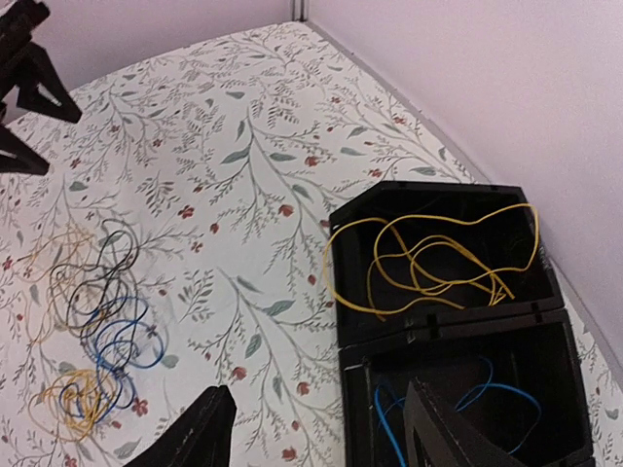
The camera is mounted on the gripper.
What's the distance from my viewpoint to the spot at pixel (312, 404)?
~23.9 cm
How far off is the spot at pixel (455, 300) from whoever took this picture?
~28.7 cm
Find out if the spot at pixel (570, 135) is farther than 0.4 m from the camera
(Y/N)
N
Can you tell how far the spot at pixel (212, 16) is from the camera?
~55.7 cm
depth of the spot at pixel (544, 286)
~22.3 cm
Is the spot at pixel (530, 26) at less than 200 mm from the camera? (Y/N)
N
